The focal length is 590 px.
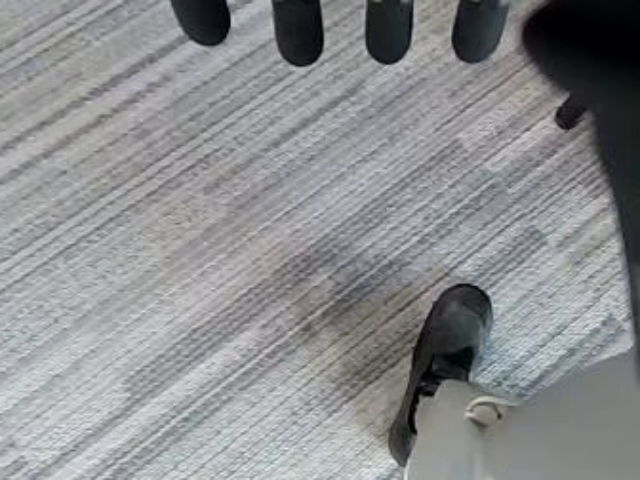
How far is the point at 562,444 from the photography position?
0.759 ft

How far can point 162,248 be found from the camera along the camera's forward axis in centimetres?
62.1

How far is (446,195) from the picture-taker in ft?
2.086

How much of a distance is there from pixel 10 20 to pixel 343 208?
0.408m

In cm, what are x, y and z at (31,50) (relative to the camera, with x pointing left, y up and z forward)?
(30.4, 20.1, 65.8)

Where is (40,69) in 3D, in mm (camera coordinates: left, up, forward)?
(293, 181, 655)

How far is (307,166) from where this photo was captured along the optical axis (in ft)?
2.102

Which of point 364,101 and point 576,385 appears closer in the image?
point 576,385

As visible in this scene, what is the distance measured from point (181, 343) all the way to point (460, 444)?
1.196ft

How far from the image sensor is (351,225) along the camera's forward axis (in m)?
0.628

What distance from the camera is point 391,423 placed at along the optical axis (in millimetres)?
590

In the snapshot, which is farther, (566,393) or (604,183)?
(604,183)

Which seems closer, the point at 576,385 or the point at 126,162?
the point at 576,385

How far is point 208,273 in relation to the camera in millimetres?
617

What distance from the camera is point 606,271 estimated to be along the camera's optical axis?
61.8 centimetres

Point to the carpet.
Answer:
(20,288)

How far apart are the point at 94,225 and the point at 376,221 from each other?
0.948ft

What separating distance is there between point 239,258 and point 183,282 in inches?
2.37
